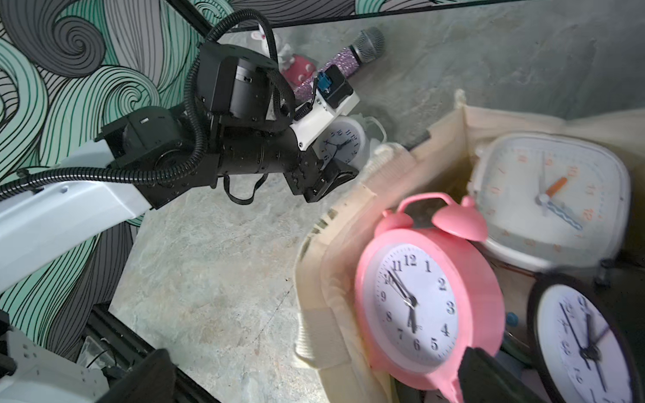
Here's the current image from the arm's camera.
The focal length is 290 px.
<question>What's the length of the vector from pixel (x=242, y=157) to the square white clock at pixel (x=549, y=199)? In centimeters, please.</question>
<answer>27.1 centimeters.</answer>
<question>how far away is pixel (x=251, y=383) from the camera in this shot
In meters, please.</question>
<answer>0.470 meters.</answer>
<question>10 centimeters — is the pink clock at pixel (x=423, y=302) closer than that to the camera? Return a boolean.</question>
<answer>False</answer>
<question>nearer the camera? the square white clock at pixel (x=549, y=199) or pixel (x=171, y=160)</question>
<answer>The square white clock at pixel (x=549, y=199).</answer>
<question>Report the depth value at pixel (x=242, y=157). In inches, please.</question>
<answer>12.4 inches.</answer>
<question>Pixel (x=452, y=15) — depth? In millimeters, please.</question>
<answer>500 millimeters.</answer>
